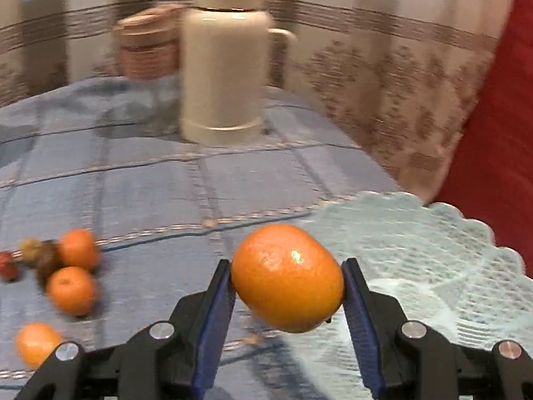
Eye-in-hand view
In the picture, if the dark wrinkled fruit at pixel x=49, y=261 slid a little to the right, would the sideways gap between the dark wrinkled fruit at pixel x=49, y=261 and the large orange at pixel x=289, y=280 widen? no
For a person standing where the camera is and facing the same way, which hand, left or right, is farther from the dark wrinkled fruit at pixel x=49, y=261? right
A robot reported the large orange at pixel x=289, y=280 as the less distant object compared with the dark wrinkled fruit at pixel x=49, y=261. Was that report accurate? yes
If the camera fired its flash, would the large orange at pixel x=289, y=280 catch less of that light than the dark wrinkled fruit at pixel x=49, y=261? no
